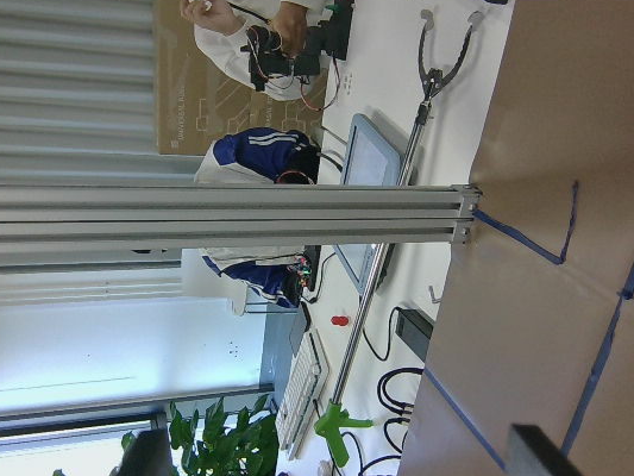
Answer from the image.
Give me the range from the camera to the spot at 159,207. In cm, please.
52.6
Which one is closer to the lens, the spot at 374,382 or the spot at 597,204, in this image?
spot at 597,204
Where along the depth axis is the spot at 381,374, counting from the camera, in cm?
106.4
